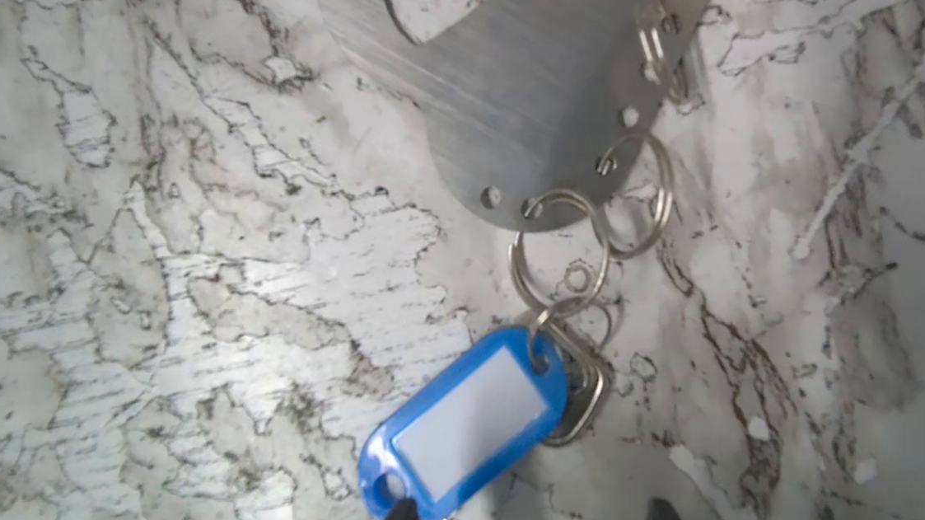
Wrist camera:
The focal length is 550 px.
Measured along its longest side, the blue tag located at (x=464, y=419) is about 48 mm.
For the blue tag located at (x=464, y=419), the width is 22 mm.
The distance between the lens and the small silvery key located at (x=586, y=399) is 116 mm.
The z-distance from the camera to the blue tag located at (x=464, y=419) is 109 mm.
